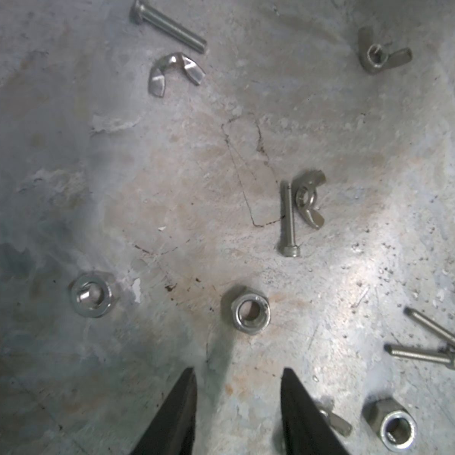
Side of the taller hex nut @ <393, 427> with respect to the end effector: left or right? Right
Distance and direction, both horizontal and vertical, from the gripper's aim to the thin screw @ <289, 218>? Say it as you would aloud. Right: three centimetres and up: three centimetres
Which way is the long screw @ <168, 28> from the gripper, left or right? Left
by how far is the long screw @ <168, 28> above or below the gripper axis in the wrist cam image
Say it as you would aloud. Up: eleven centimetres
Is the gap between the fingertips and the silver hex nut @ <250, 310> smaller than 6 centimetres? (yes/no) Yes
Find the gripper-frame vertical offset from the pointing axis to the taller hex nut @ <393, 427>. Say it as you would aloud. Down: six centimetres
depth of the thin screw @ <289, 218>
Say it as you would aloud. Thirteen centimetres
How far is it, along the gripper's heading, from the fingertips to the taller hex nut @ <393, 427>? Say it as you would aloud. One centimetre
